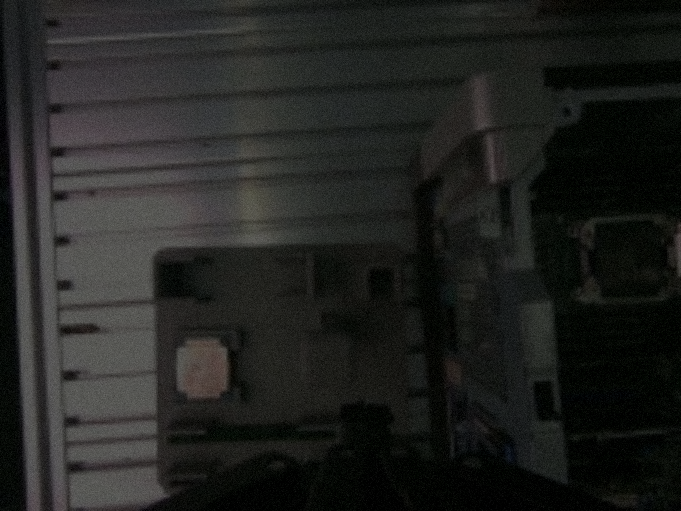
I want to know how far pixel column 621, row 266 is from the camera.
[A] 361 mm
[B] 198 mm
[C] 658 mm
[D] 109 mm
[A]
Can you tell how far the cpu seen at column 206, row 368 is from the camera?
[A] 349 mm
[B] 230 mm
[A]
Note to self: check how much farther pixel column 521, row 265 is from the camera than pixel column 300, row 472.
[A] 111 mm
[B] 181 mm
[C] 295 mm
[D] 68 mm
[A]
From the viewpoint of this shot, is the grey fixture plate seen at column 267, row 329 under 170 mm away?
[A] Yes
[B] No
[B]
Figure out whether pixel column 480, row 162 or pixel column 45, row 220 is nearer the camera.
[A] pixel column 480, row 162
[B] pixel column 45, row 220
[A]
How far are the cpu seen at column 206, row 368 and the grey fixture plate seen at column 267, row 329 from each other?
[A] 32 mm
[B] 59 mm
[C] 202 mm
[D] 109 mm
[B]
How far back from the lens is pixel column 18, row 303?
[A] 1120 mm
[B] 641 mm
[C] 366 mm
[C]
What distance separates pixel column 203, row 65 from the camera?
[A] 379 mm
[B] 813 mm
[A]
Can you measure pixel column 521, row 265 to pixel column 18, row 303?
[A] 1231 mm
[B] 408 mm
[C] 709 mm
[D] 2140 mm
[B]
